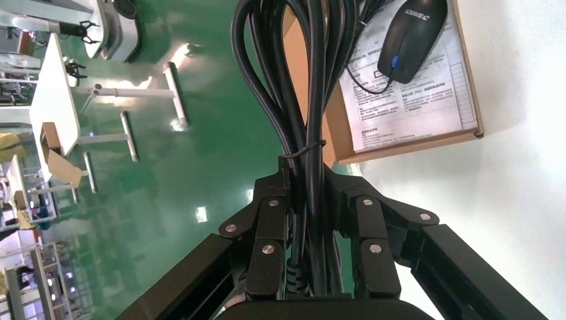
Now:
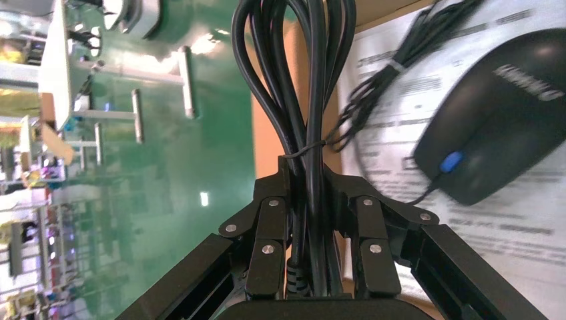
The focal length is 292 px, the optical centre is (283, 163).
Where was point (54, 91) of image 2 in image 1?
[54, 119]
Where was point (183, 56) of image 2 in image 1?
[169, 71]
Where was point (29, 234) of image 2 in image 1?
[24, 280]
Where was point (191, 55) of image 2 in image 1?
[176, 70]
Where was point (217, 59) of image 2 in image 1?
[202, 69]
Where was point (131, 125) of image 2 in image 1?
[124, 145]
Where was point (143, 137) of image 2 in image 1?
[138, 155]
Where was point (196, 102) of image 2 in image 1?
[187, 111]
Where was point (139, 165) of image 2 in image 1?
[138, 182]
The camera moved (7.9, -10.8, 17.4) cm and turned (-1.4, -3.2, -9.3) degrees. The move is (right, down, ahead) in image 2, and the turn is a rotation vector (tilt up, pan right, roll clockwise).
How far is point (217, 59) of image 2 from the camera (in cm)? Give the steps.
In image 1: (202, 69)
Lens distortion: small
Corrected for the turn = (202, 69) rotated by (1.4, 3.2, 9.3) degrees = (235, 52)
Parallax in x = 235 - 217 = 18 px
Pixels from centre = 235 - 283 = -48 px
Depth = (focal length * move right - pixels from centre * move ahead) / parallax = (292 * 7.9 - (-48) * 17.4) / 18 = (2306.8 - (-835.2)) / 18 = 3142 / 18 = 174.6 cm
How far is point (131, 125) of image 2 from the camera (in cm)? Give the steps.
In image 1: (124, 145)
Lens distortion: small
Corrected for the turn = (124, 145) rotated by (1.4, 3.2, 9.3) degrees = (149, 115)
Parallax in x = 149 - 131 = 18 px
Pixels from centre = 149 - 283 = -134 px
Depth = (focal length * move right - pixels from centre * move ahead) / parallax = (292 * 7.9 - (-134) * 17.4) / 18 = (2306.8 - (-2331.6)) / 18 = 4638.4 / 18 = 257.7 cm
